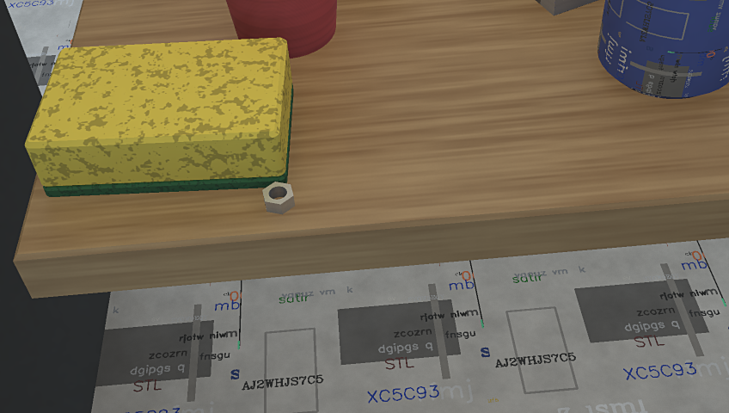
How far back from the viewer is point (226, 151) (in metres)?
0.391

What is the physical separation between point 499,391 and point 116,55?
0.995 meters

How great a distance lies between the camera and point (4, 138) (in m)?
1.077

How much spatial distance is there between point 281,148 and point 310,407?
3.174 feet

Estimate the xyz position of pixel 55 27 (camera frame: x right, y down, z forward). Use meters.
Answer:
(-0.698, -0.403, 2.023)

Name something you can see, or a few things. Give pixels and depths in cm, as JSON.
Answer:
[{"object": "sponge", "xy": [164, 118], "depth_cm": 39.6}]

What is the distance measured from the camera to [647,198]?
0.393 m

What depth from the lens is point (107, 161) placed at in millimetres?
395

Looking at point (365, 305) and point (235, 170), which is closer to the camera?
point (235, 170)

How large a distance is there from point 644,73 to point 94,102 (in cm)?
25.7

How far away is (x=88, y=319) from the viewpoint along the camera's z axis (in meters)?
1.343

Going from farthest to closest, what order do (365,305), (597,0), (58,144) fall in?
(365,305)
(597,0)
(58,144)

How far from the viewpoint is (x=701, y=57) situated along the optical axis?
41.3cm

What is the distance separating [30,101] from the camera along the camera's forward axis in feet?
3.859

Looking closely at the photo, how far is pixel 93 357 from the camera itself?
1.352 meters

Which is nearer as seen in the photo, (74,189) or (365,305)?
(74,189)

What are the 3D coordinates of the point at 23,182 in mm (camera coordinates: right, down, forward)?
(-429, -30, 1127)

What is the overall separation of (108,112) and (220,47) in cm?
6.4
